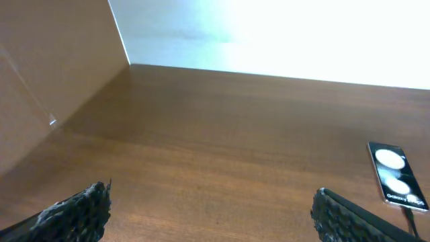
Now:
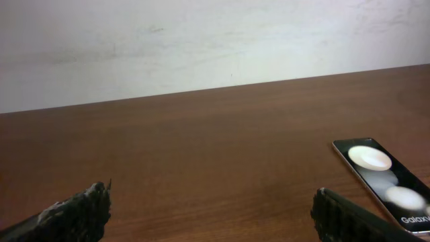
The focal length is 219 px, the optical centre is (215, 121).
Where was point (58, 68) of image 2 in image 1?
[187, 41]
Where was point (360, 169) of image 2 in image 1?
[378, 163]
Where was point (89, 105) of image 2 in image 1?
[200, 69]
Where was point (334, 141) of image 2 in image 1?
[370, 141]
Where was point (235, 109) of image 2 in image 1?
[304, 99]
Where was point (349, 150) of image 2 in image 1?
[378, 150]
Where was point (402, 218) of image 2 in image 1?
[388, 194]
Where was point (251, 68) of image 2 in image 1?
[327, 68]
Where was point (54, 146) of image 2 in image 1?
[183, 96]
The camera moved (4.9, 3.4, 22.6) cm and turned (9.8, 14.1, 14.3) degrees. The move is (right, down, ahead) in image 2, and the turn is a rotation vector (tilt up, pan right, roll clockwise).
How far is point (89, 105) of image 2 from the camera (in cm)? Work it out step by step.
Same point in image 1: (200, 69)
Lens distortion: small
Without the rotation = (200, 69) rotated by (-9.8, -14.1, -14.3) degrees = (137, 118)
Shift in x = 137 - 89 = 48 px
Pixels from centre = 137 - 215 = -78 px
Depth = (focal length * move right - pixels from centre * move ahead) / shift = (219 * 4.9 - (-78) * 22.6) / 48 = (1073.1 - (-1762.8)) / 48 = 2835.9 / 48 = 59.1 cm
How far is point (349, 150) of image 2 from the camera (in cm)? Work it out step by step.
Same point in image 1: (378, 150)
Lens distortion: small
Without the rotation = (378, 150) rotated by (-9.8, -14.1, -14.3) degrees = (315, 152)
Shift in x = 315 - 349 = -34 px
Pixels from centre = 315 - 215 = 100 px
Depth = (focal length * move right - pixels from centre * move ahead) / shift = (219 * 4.9 - 100 * 22.6) / (-34) = (1073.1 - 2260) / (-34) = -1186.9 / (-34) = 34.9 cm
